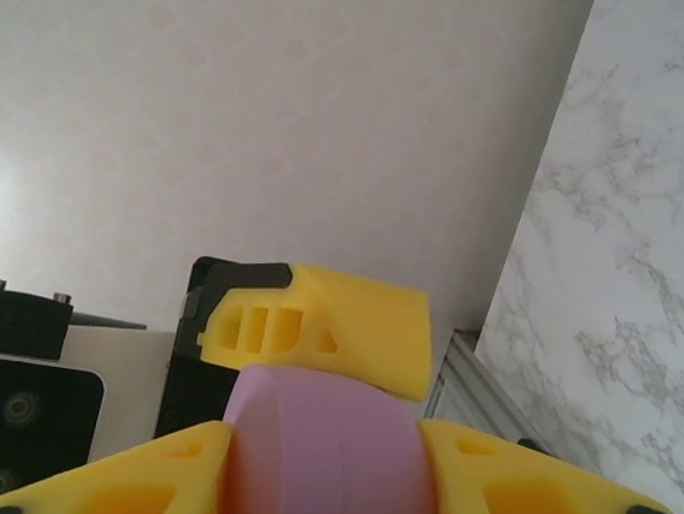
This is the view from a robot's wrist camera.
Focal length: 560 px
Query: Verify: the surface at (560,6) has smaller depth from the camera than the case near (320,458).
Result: No
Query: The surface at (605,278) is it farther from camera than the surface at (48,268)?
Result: No
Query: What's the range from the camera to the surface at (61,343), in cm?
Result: Looks like 15.1 cm.
